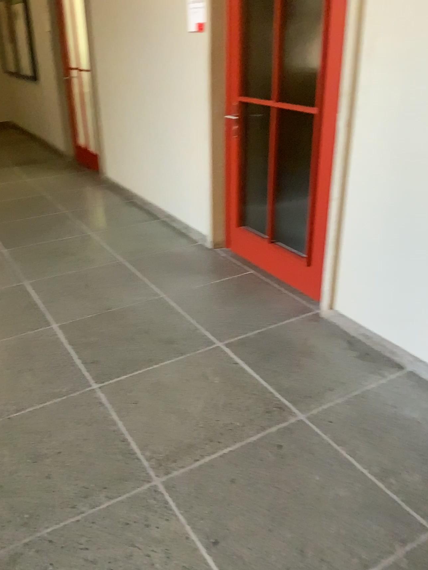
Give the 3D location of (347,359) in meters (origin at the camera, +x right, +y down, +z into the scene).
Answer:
(0.67, 0.38, 2.69)

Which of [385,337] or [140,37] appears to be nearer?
[385,337]

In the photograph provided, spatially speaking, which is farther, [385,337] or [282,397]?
[385,337]

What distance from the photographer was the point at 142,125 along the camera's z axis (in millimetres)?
4617

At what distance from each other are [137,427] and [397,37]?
1.98m

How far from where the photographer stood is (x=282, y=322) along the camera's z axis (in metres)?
3.03

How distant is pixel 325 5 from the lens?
2.57 metres

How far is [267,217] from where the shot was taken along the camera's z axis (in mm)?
3430

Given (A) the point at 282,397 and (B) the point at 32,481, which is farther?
(A) the point at 282,397

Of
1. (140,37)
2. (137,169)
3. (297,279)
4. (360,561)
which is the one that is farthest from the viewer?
(137,169)

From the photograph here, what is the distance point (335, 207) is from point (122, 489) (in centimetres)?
172

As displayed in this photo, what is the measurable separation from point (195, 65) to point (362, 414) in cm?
260

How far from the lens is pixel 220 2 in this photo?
328cm

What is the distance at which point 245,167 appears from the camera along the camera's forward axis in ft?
11.6

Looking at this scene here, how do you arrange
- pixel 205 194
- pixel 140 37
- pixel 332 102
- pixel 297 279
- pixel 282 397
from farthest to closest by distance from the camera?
1. pixel 140 37
2. pixel 205 194
3. pixel 297 279
4. pixel 332 102
5. pixel 282 397

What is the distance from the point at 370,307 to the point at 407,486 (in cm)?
103

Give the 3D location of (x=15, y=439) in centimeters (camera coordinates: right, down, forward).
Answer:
(-81, 63, 219)

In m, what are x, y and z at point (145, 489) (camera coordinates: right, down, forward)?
(-0.25, 0.74, 1.95)

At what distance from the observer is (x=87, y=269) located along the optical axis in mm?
3727

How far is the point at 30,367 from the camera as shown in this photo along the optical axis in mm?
2656

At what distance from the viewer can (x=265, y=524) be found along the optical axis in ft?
5.93

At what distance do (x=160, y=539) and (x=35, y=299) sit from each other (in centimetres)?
196

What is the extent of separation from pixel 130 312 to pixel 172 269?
2.13 ft
